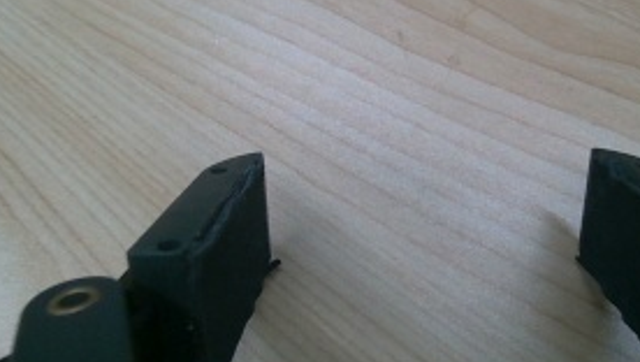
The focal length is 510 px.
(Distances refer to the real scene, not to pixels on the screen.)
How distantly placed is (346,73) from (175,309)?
0.264ft

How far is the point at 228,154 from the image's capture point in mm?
122

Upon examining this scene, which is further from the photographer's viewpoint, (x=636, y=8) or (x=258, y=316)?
(x=636, y=8)

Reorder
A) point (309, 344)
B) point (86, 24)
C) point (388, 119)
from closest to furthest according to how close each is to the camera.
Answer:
point (309, 344)
point (388, 119)
point (86, 24)

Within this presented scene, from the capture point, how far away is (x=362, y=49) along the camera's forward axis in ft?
0.43

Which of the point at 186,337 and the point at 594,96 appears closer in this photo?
the point at 186,337

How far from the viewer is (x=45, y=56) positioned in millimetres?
142

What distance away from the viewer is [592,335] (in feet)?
0.31

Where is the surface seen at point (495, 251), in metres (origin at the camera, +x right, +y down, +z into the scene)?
(0.037, 0.015, 0.104)

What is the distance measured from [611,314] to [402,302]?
0.137 feet

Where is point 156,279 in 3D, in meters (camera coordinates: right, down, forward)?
(-0.019, 0.012, 0.065)

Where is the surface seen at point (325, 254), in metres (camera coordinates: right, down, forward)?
(0.002, 0.015, 0.108)

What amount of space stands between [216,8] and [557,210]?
0.10 metres

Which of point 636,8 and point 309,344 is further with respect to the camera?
point 636,8

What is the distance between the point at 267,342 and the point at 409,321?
0.03m

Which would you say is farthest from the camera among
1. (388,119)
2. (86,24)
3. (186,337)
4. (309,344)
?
(86,24)

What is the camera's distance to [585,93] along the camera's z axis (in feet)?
0.39

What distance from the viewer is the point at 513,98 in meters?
0.12

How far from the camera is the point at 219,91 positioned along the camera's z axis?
0.427 ft

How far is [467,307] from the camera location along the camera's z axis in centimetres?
10.0

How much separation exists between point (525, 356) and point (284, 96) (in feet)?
0.26

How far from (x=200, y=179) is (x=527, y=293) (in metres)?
0.07

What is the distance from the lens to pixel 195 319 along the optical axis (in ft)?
0.21
